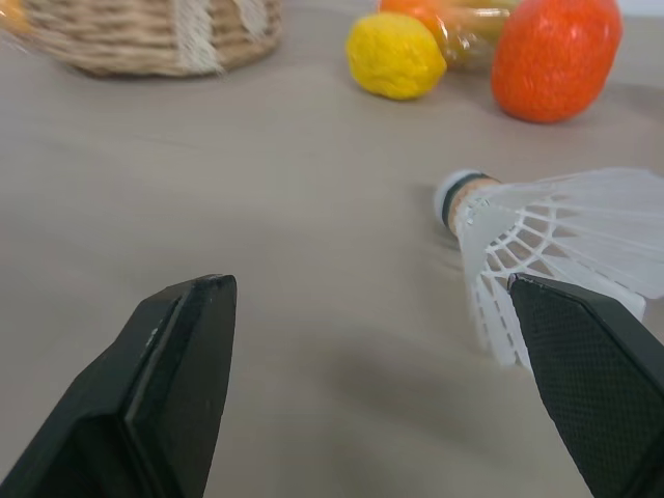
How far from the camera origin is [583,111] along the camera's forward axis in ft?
0.807

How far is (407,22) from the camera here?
26.1 cm

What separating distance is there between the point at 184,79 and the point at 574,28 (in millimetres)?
272

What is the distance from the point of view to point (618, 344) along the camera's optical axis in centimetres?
6.5

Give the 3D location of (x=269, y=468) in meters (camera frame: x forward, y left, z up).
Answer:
(0.091, 0.015, -0.049)

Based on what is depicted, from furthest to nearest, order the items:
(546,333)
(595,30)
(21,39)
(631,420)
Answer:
(21,39) → (595,30) → (546,333) → (631,420)

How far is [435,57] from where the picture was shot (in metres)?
0.261

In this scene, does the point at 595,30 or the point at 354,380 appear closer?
the point at 354,380

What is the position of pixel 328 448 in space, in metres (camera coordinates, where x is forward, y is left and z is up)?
(0.100, 0.002, -0.049)

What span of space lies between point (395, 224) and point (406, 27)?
0.519 ft

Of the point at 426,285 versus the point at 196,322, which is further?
the point at 426,285

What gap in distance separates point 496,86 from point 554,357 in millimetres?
200

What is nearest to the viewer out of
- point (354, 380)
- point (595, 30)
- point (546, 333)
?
point (546, 333)

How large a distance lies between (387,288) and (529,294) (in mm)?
58

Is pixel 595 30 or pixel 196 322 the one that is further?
pixel 595 30

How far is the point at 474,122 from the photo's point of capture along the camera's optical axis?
242 millimetres

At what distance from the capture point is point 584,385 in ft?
0.238

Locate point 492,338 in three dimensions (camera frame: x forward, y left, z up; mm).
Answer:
(128, -49, -28)

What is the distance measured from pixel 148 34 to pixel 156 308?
29.1 centimetres

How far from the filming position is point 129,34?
0.289 m

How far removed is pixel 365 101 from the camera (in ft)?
0.904

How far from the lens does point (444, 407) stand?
10.8 cm

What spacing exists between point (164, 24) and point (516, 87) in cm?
24.0
